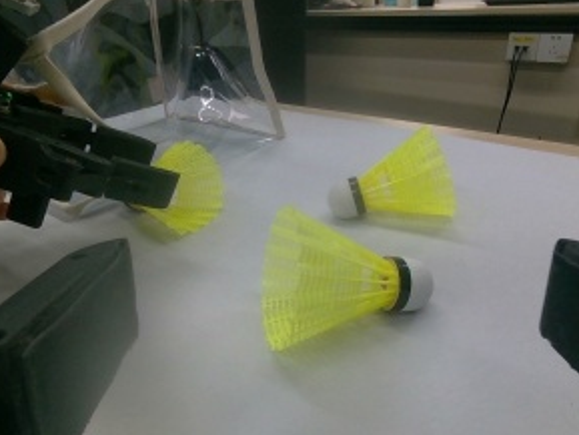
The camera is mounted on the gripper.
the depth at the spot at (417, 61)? ~1582 mm
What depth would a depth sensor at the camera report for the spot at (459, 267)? ~247 mm
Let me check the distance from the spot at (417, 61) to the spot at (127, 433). ~1646 mm
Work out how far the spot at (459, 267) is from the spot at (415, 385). ~94 mm
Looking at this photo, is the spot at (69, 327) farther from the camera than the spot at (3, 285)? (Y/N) N
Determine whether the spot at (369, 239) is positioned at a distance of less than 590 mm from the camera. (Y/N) Y
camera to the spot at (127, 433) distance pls ~166 mm
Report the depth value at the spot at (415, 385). ~176 mm
